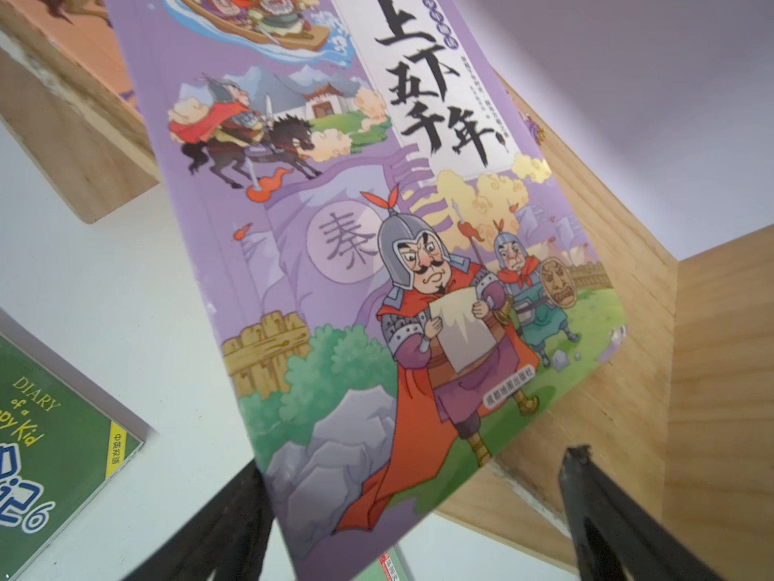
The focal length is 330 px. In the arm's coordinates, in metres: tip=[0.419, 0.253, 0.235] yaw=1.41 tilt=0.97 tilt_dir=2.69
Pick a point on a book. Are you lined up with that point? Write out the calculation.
Book: pixel (364, 190)
Going straight down, the gripper lands at: (417, 470)
Offset right in the picture ≈ -0.026 m
Offset up in the picture ≈ 0.079 m
Picture right, in the arm's axes = (cos(yaw), sin(yaw)) = (cos(1.41), sin(1.41)) = (0.160, 0.987)
Picture up, in the arm's axes = (-sin(yaw), cos(yaw)) = (-0.987, 0.160)
Move = offset right × picture right + offset up × picture up = -0.026 × (0.160, 0.987) + 0.079 × (-0.987, 0.160) = (-0.082, -0.013) m
Target = tip + move = (0.419, 0.253) + (-0.082, -0.013) = (0.337, 0.240) m
Distance to move = √((-0.082)² + (-0.013)²) = 0.083 m
Lined up (within 0.02 m)? 0.083 ≥ 0.02, so no
